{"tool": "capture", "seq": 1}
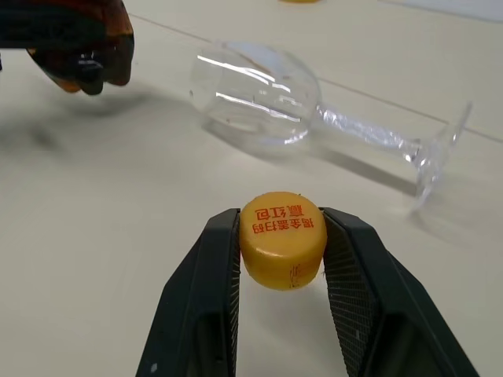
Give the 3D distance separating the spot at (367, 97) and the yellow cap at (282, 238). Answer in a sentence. I'd say 259 millimetres.
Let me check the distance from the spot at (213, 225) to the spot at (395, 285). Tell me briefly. 44 millimetres
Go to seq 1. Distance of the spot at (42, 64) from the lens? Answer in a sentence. It's roughly 217 millimetres from the lens.
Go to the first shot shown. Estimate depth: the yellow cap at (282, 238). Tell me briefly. Maybe 84 millimetres.
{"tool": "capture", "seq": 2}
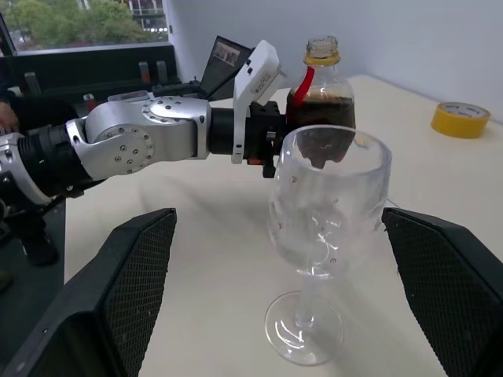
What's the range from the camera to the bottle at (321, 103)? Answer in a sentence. The camera is 266 millimetres from the bottle at (321, 103).
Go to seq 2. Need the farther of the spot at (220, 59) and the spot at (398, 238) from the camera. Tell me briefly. Looks like the spot at (220, 59).
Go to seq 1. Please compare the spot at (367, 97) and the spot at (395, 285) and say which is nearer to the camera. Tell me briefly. Looks like the spot at (395, 285).
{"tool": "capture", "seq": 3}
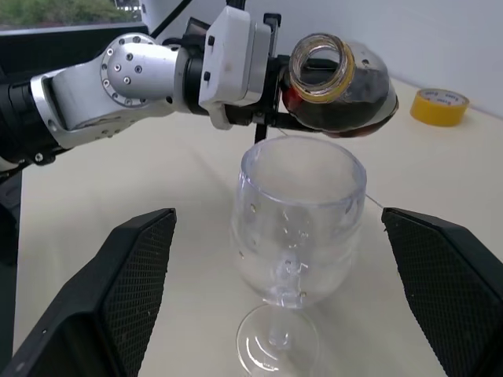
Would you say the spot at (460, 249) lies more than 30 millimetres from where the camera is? yep
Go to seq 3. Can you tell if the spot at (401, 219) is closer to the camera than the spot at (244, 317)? yep
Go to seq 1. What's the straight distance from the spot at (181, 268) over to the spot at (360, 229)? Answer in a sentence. My estimate is 45 millimetres.
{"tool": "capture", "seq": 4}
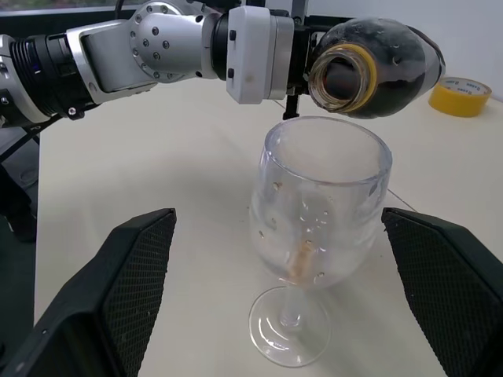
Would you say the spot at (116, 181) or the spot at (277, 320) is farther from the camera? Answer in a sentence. That's the spot at (116, 181).
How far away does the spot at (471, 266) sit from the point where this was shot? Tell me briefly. Somewhere near 65 millimetres.
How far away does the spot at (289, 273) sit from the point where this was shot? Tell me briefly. Somewhere near 170 millimetres.
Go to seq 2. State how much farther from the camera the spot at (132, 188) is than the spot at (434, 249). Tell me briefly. Roughly 362 millimetres.
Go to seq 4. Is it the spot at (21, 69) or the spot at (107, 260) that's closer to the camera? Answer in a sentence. That's the spot at (107, 260).
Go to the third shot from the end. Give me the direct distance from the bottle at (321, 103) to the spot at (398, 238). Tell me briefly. Around 193 millimetres.
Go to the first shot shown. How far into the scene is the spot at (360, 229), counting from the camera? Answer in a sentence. It's 78 millimetres away.
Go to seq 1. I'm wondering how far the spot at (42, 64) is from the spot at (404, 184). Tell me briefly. Estimated: 272 millimetres.
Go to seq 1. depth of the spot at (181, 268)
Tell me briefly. 69 millimetres or so.
